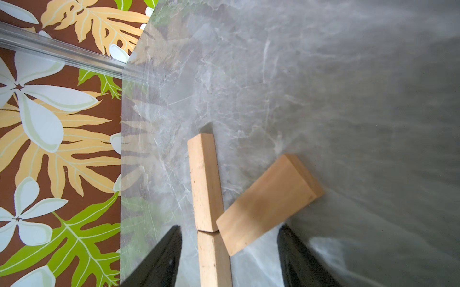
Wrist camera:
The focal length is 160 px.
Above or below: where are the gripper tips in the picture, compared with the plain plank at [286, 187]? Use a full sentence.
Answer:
In the picture, the gripper tips are below the plain plank at [286, 187].
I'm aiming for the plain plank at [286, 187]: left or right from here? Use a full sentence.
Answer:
Relative to my fingers, the plain plank at [286, 187] is on my right.
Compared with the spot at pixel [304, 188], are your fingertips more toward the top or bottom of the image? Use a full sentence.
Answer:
The fingertips are closer to the bottom edge than the spot at pixel [304, 188].
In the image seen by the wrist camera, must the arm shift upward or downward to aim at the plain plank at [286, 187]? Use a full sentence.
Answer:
In image space, the end effector points at the plain plank at [286, 187] after moving up.
